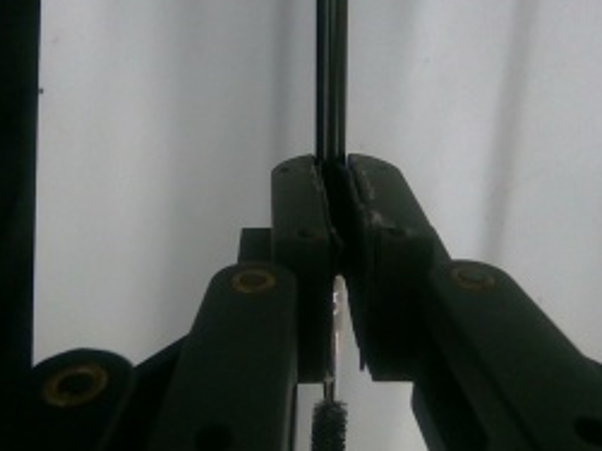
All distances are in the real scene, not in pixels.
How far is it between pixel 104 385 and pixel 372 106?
13.8 centimetres

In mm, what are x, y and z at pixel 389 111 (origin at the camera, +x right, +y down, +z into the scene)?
(30, -38, 175)

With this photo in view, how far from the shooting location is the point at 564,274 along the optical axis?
0.171 metres

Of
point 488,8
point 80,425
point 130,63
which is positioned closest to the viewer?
point 80,425

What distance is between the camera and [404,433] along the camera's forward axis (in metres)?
0.186

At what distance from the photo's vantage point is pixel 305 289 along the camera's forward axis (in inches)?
3.23

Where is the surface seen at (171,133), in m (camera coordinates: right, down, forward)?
(-0.047, -0.034, 0.189)

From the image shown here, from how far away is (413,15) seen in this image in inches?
6.70

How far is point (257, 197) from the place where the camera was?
186 mm

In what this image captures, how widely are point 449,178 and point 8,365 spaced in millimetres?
199

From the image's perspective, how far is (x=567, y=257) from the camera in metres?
0.170

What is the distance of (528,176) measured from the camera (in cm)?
16.9

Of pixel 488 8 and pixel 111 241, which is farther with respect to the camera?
pixel 111 241

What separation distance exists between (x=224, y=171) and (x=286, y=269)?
0.373ft

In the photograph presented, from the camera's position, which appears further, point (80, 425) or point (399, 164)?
point (399, 164)

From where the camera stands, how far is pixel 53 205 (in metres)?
0.201
